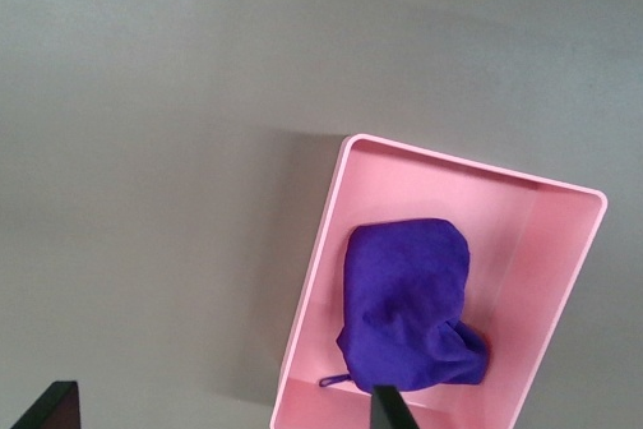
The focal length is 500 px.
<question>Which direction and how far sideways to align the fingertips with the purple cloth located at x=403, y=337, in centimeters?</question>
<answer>17.3 centimeters to the right.</answer>
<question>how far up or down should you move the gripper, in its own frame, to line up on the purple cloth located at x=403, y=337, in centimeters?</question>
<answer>12.3 centimeters down.</answer>
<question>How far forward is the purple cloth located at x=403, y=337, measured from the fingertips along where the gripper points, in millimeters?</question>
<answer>About 379 millimeters.</answer>
